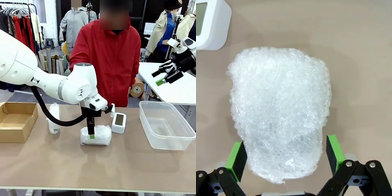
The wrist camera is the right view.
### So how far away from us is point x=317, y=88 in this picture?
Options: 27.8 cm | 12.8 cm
12.8 cm

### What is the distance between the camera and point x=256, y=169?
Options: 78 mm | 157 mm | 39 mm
157 mm

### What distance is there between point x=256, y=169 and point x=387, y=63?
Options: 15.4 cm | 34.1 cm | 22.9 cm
22.9 cm

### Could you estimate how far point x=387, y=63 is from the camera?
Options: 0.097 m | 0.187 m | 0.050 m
0.187 m

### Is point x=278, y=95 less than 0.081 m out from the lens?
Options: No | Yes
No

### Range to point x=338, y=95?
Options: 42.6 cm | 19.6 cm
19.6 cm

